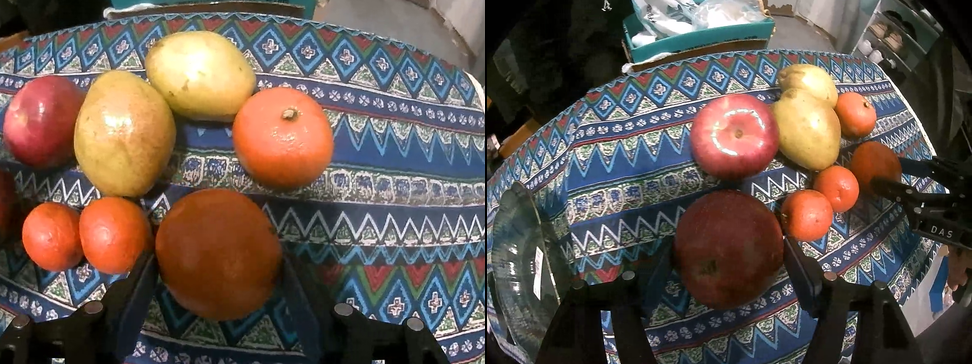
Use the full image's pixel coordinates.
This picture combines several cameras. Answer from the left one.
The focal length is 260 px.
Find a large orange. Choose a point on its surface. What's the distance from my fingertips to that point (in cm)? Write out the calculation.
Where the fingertips would meet: at (220, 264), depth ≈ 12.9 cm
Large orange: at (217, 253), depth ≈ 10.1 cm
Forward = object depth - fingertip depth = 10.1 - 12.9 = -2.8 cm
Right of the fingertips ≈ -0.2 cm
Down from the fingertips ≈ -1.2 cm
Distance = sqrt(forward^2 + right^2 + down^2) = sqrt((-2.8)^2 + (-0.2)^2 + (-1.2)^2) = 3.1 cm
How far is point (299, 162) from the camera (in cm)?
13.4
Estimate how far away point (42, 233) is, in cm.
12.7
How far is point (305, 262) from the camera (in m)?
0.154
